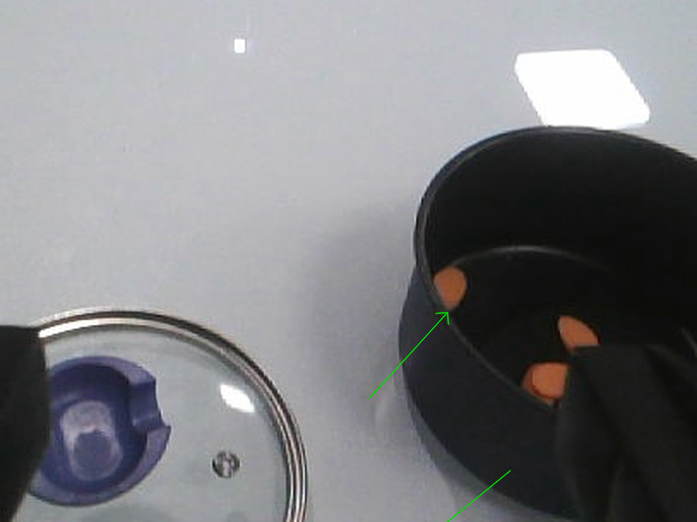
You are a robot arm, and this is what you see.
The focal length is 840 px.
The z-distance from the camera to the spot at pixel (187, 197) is 18.6 inches.
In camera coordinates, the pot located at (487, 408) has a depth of 13.2 inches.
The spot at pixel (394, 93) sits 21.8 inches from the camera.
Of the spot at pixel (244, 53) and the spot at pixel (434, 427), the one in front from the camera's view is the spot at pixel (434, 427).
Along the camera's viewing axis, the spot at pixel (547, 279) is 17.8 inches out.
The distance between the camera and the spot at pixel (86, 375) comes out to 13.1 inches.
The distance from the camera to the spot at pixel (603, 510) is 4.1 inches.
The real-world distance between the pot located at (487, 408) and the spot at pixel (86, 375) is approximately 6.2 inches.
